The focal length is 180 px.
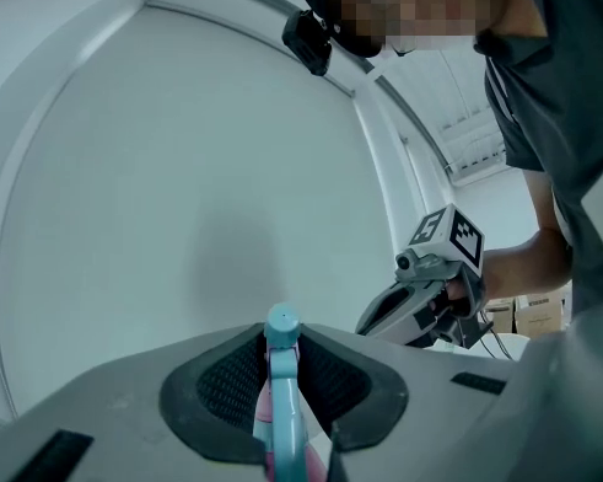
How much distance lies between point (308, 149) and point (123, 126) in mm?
663

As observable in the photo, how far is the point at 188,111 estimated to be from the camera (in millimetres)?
430

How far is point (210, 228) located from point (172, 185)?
0.484 ft

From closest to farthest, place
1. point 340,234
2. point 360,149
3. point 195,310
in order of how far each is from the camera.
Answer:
1. point 195,310
2. point 340,234
3. point 360,149

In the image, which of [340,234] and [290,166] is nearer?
[290,166]

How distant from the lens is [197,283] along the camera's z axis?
0.380 meters

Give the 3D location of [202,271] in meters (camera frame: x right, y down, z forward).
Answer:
(-0.231, 0.073, 0.393)

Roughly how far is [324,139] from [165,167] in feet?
2.362

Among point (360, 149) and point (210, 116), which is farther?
point (360, 149)

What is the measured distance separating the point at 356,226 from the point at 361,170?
0.379 metres

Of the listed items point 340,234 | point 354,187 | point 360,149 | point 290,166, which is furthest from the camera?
point 360,149

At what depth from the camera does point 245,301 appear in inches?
17.57

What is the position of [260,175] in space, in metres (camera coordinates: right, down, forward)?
(-0.124, -0.208, 0.552)

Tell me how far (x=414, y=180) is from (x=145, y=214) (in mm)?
1373

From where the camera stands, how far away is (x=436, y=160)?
238.3 cm

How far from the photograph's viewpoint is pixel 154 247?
0.332m

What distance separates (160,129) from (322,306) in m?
0.734

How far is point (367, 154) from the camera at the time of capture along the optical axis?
3.656ft

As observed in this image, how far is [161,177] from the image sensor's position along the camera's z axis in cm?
36.2

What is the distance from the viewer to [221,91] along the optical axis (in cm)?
51.8

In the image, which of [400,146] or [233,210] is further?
[400,146]

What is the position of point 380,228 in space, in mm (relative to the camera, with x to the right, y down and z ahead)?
(422, -67, 976)

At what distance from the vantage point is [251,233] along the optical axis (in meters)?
0.494
